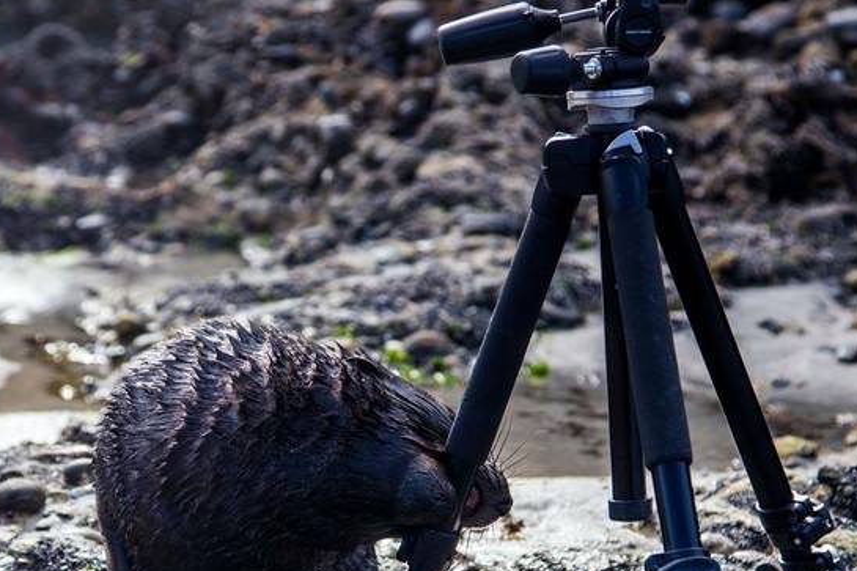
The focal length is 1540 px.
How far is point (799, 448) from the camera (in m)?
6.484
